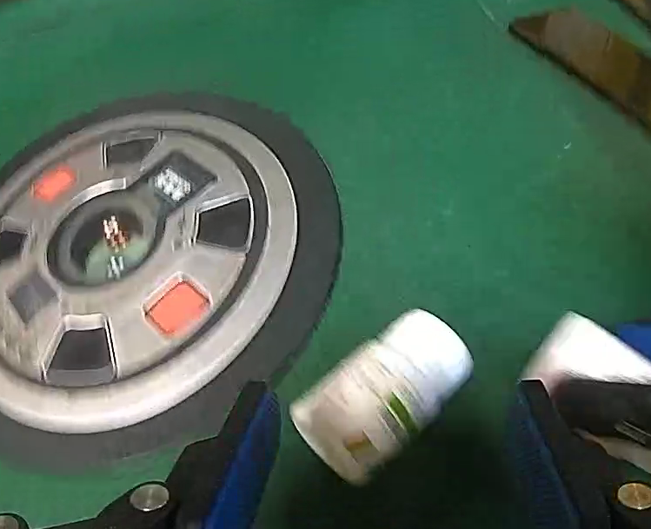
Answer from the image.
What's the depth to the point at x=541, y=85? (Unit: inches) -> 12
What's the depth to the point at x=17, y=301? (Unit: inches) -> 9
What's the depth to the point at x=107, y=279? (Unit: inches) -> 9
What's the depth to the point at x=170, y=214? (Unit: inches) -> 10
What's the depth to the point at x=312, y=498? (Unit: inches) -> 7
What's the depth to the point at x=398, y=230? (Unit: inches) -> 10
